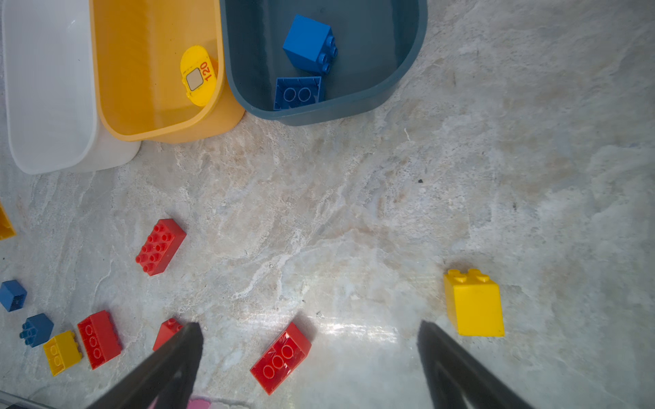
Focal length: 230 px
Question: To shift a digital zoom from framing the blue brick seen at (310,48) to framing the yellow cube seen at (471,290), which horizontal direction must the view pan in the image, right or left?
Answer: Right

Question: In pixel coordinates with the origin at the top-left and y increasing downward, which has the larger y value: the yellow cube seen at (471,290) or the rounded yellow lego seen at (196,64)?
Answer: The yellow cube

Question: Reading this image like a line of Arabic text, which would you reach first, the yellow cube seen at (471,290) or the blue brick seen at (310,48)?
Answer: The yellow cube

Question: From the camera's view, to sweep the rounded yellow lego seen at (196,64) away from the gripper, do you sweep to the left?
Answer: Yes

